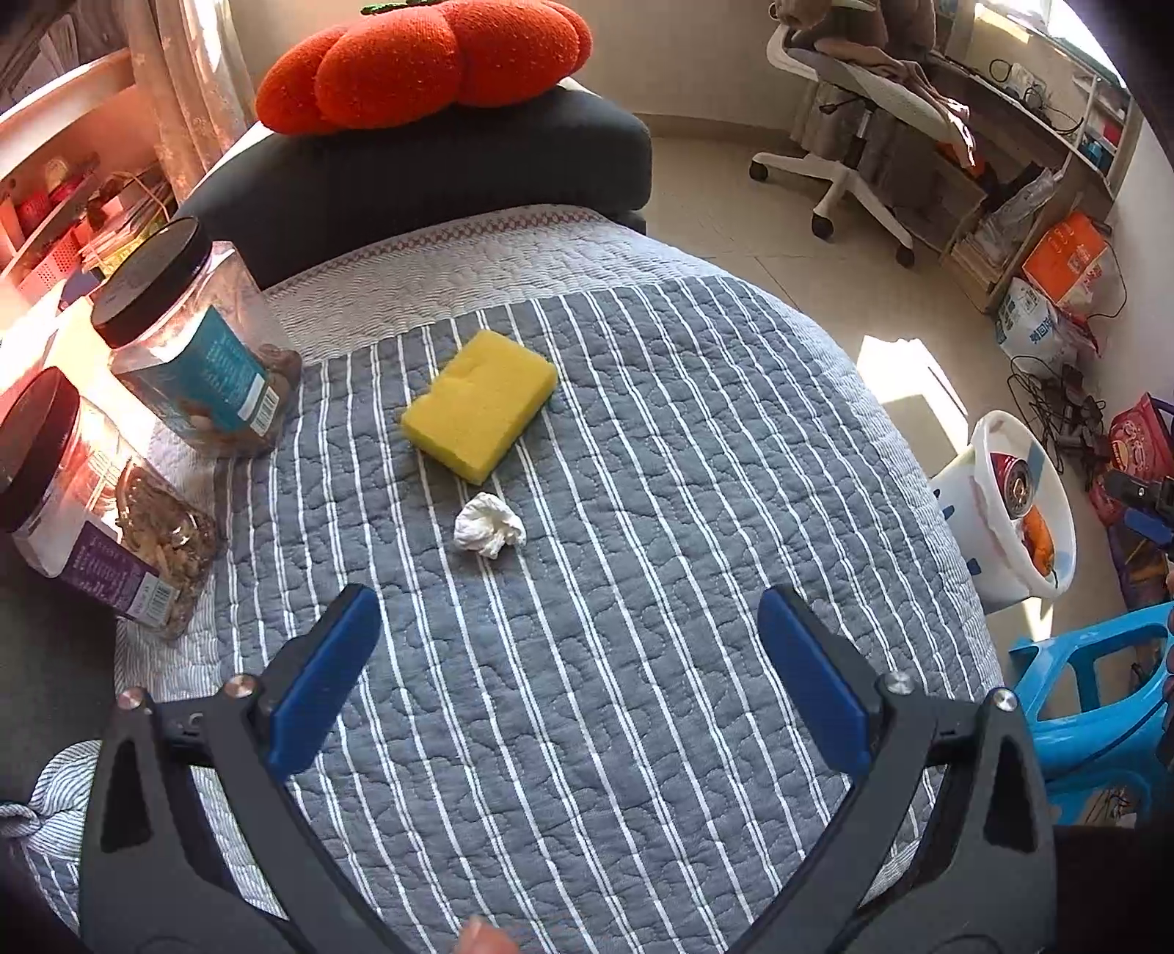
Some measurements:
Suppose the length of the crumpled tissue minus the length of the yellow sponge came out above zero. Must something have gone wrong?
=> yes
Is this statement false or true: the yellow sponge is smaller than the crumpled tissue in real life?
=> false
